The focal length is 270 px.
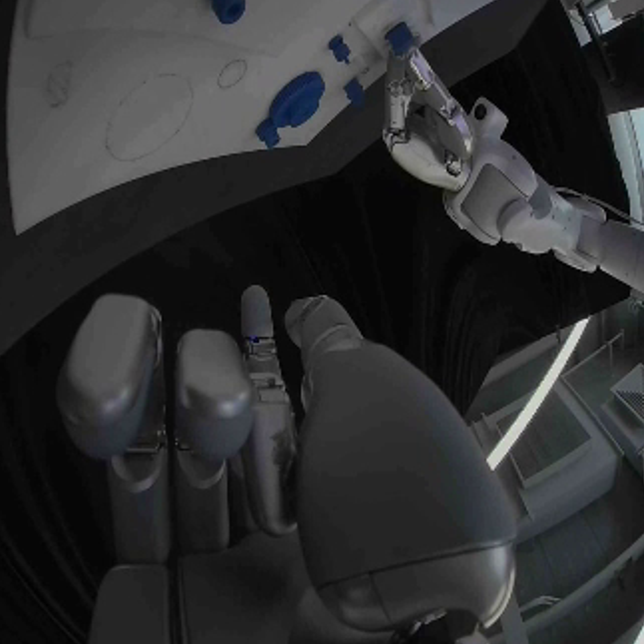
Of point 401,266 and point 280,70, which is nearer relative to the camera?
point 280,70

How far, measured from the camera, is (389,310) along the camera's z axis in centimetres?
91.7

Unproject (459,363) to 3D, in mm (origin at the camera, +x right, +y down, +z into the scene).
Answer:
(639, 142, 1139)

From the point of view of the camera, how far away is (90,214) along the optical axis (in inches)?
6.36

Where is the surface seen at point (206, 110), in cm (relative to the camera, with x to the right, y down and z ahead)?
(-8.5, -13.0, 17.0)

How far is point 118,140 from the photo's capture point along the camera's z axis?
124 millimetres

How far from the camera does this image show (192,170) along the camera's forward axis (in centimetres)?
23.9

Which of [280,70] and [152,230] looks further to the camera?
[152,230]

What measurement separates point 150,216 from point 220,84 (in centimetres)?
15.0

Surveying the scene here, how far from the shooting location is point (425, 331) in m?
0.971

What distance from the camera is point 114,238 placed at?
0.218 meters

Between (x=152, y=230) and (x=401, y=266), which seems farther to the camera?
(x=401, y=266)

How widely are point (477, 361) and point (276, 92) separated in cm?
139.1

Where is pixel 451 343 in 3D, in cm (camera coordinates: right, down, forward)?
(56.6, 6.6, 108.8)

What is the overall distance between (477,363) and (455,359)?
26.3 centimetres

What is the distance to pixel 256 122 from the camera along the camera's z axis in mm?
241

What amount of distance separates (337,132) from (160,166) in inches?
14.11

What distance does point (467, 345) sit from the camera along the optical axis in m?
1.181

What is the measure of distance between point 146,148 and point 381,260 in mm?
803

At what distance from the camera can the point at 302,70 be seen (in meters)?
0.206

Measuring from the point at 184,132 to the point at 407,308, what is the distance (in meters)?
0.882

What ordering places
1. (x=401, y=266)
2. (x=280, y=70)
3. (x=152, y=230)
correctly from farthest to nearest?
(x=401, y=266), (x=152, y=230), (x=280, y=70)

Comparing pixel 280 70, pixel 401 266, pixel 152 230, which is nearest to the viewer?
pixel 280 70
